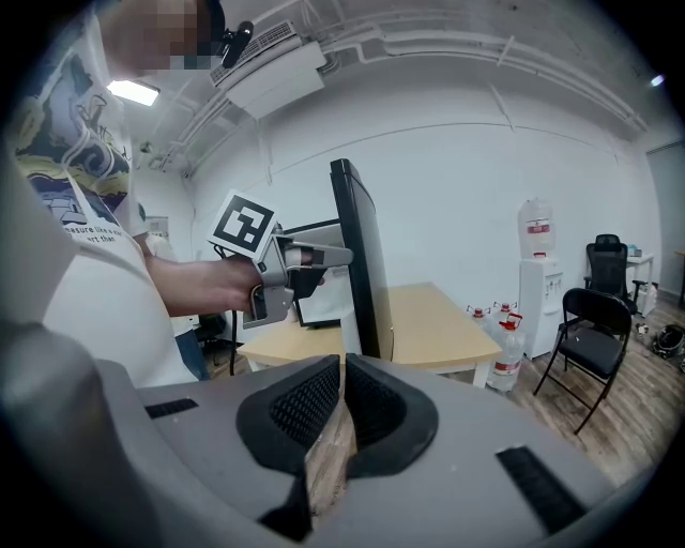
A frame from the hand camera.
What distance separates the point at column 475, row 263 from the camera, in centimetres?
about 110.1 cm
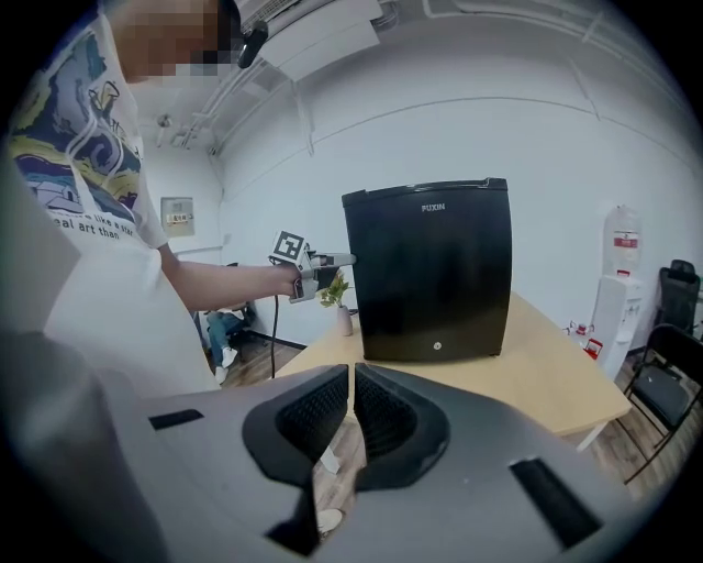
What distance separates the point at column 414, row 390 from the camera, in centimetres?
about 6.9 cm
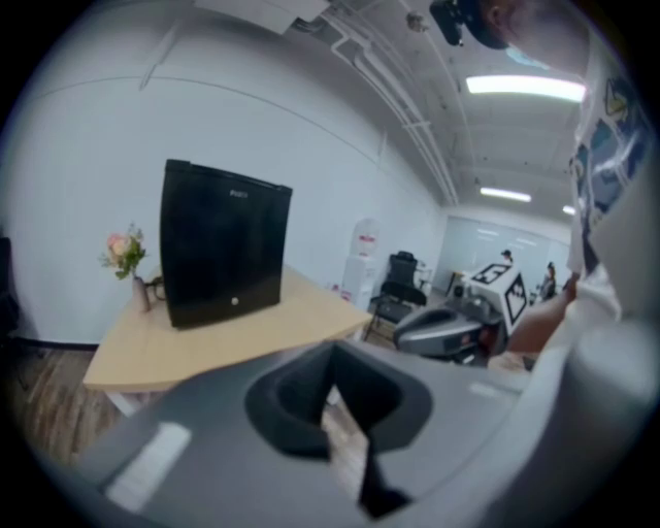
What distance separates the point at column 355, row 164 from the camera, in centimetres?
about 165.6 cm
